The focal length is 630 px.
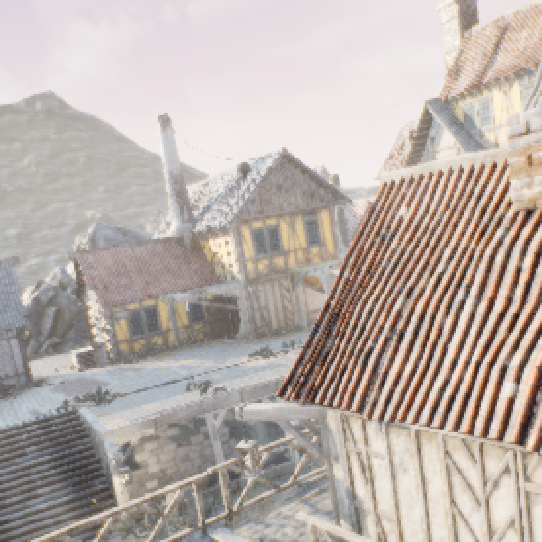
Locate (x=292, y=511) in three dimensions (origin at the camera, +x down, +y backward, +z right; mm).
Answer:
(4779, -11904, 408)

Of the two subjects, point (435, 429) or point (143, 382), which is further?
point (143, 382)

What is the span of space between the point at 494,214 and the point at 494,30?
85.7 feet

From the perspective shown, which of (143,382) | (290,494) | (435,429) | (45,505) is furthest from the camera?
(143,382)

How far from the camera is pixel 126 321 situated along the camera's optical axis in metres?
31.5

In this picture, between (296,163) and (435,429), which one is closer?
(435,429)

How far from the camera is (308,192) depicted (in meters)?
32.7

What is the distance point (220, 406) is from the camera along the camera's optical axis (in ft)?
69.5

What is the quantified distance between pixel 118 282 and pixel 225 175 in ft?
30.9

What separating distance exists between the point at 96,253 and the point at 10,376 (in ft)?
26.9

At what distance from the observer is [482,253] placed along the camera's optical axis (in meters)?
8.47

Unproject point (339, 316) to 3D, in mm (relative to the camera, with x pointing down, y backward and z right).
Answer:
(748, -9762, 1028)

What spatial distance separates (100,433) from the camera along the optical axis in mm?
19281

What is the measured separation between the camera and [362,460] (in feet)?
27.8

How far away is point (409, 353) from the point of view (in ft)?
27.1

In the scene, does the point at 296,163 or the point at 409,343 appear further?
the point at 296,163

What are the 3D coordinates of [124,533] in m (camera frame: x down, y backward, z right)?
(8.32, -18.61, -4.65)

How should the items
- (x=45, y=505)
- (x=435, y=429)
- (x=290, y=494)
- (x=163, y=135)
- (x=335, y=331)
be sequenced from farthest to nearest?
(x=163, y=135) > (x=45, y=505) > (x=290, y=494) > (x=335, y=331) > (x=435, y=429)

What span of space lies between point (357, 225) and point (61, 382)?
25.7m

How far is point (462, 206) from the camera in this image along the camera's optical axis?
930 centimetres

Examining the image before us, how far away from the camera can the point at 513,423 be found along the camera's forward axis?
6594 mm

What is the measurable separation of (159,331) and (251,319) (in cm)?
498

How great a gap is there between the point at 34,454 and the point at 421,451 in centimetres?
1736
